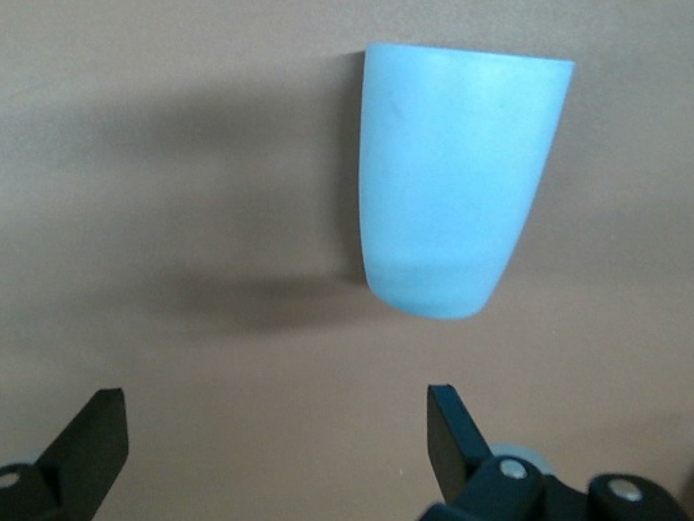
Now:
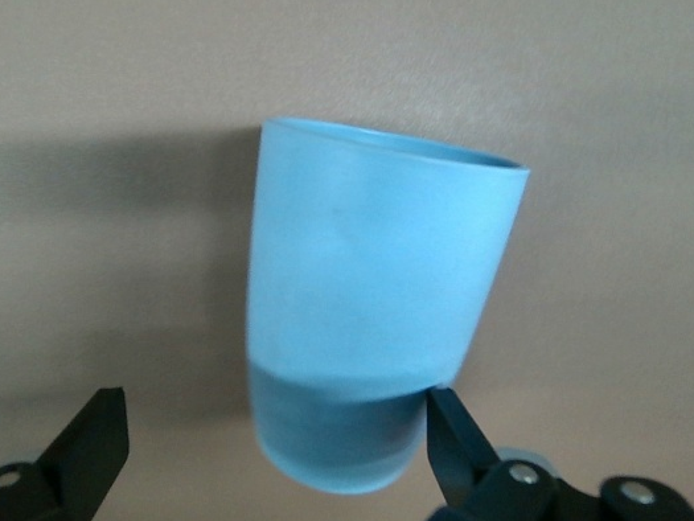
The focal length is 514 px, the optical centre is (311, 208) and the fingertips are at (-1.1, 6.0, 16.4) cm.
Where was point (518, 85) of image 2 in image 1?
[595, 2]
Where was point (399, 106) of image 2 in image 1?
[486, 27]
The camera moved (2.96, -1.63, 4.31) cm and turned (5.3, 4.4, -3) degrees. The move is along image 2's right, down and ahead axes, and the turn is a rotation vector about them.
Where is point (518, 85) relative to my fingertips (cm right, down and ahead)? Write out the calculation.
Match in image 1: (595, 2)
Lens distortion: small, but the shift is too small to rely on once the turn is undone
Estimated depth ≈ 19.1 cm
Right of the camera = (x - centre x) · depth / focal length = (518 - 311) · 19.1 / 514 = 7.7 cm
Down from the camera = (y - centre y) · depth / focal length = (85 - 208) · 19.1 / 514 = -4.6 cm
From the fingertips = (right, down, depth) - fingertips = (7.7, -4.6, 19.1) - (-1.1, 6.0, 16.4) = (8.8, -10.6, 2.7) cm
Would closing now pinch that exact spot? no
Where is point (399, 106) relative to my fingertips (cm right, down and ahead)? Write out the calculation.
Match in image 1: (486, 27)
Lens distortion: small
With the camera's turn undone = (486, 27) rotated by (-5.3, -4.4, 3) degrees = (447, 90)
Parallax in x = 447 - 399 = 48 px
Pixels from centre = 447 - 311 = 136 px
Depth = (focal length · move right - pixels from centre · move ahead) / parallax = (514 · 2.96 - 136 · 4.31) / 48 = (1521.44 - 586.16) / 48 = 935.28 / 48 = 19.5 cm
Right of the camera = (x - centre x) · depth / focal length = (399 - 311) · 19.5 / 514 = 3.3 cm
Down from the camera = (y - centre y) · depth / focal length = (106 - 208) · 19.5 / 514 = -3.9 cm
From the fingertips = (right, down, depth) - fingertips = (3.3, -3.9, 19.5) - (-1.1, 6.0, 16.4) = (4.4, -9.9, 3.1) cm
Would closing now pinch that exact spot? no
